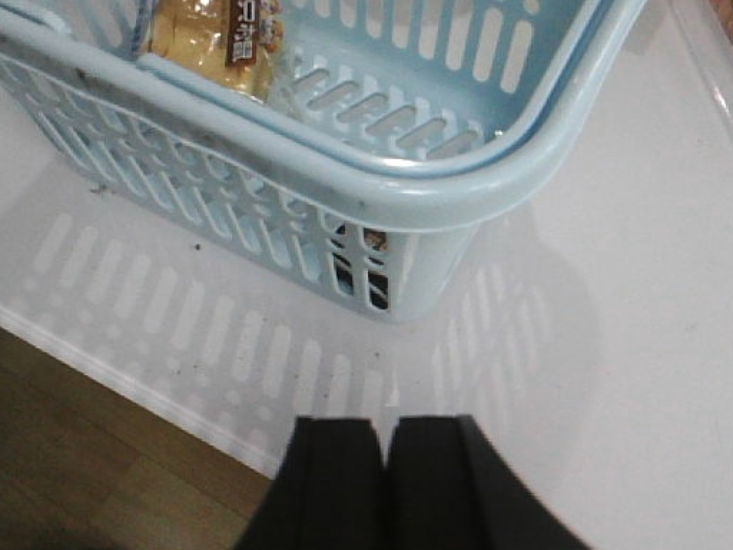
Between the point at <417, 272> and the point at <428, 202>, what's the distance, in cm? Digits only.
9.9
Of the point at <428, 202> and the point at <506, 393>, which lies nearer to the camera?
point at <428, 202>
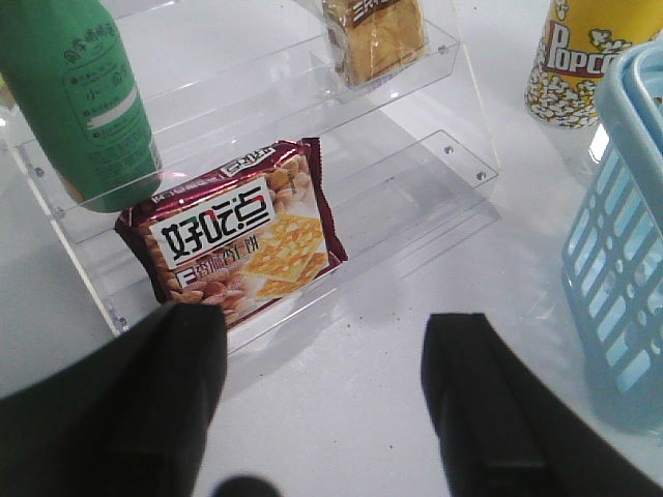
Between the point at <248, 242> and the point at <212, 388>, what's the distance, in cm? Digits only.
25.2
Of the point at <538, 206> and the point at <645, 217>, which lies nearer to the camera?
point at <645, 217>
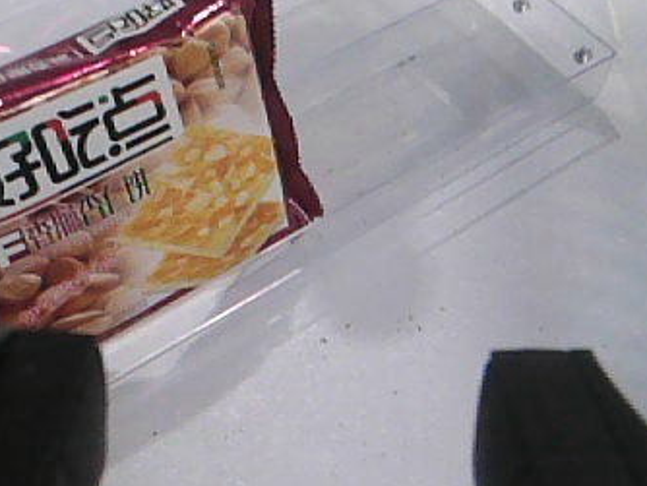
Between the point at <628, 250> and the point at <411, 10>, what's the distance, in cm? Digits only.
17.8
Of the point at <628, 250> and the point at <411, 10>, which lies nearer to the camera?
point at <628, 250>
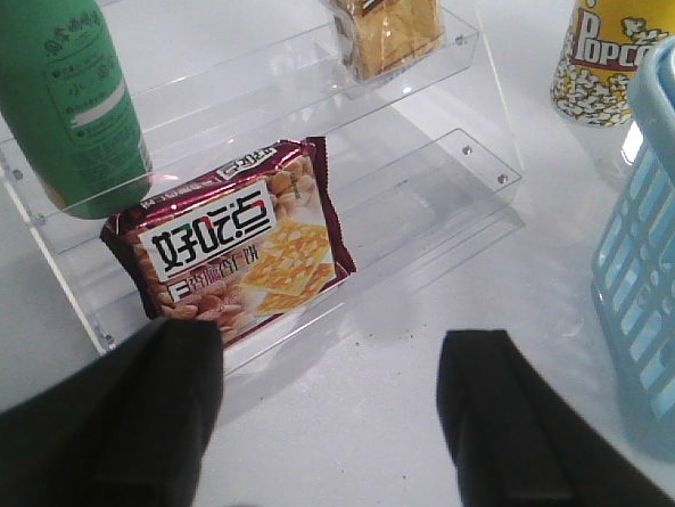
Between the point at <424, 111> and the point at <439, 219>, what's the distance, in cm? Digits only.
14.8
Of the point at <439, 219> and the point at <233, 212>, which lies nearer to the camera?
point at <233, 212>
